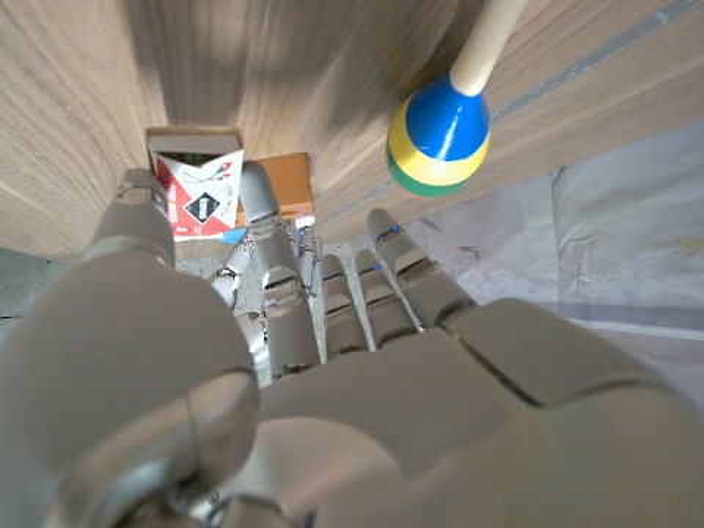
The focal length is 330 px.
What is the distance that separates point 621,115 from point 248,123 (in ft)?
1.066

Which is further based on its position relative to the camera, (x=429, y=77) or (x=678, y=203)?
(x=678, y=203)

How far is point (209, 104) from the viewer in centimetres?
16.8

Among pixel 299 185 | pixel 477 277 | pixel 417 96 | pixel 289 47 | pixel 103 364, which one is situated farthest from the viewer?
pixel 477 277

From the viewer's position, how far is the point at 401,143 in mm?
192

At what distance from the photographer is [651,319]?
433 millimetres

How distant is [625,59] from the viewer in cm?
22.7

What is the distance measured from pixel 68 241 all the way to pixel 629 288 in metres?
0.720

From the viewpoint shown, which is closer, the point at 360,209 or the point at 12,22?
the point at 12,22

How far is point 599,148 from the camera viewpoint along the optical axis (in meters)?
0.436

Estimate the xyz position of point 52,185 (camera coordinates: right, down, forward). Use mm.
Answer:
(-231, -56, 218)

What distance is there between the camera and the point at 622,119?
0.345 meters

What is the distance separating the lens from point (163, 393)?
0.043m

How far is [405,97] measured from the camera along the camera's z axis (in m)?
0.210

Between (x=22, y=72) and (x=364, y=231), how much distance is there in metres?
0.727

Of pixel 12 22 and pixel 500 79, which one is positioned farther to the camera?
pixel 500 79

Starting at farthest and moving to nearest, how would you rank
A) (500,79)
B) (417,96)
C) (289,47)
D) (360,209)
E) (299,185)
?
1. (360,209)
2. (299,185)
3. (500,79)
4. (417,96)
5. (289,47)

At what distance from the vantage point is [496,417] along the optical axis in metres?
0.065

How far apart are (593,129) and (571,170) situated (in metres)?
0.153

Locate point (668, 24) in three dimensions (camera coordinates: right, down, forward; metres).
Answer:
(0.157, -0.112, 0.199)

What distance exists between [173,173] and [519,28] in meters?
0.168

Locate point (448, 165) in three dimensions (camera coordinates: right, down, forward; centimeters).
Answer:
(4.9, -4.9, 18.9)

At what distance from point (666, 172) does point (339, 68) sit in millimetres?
419
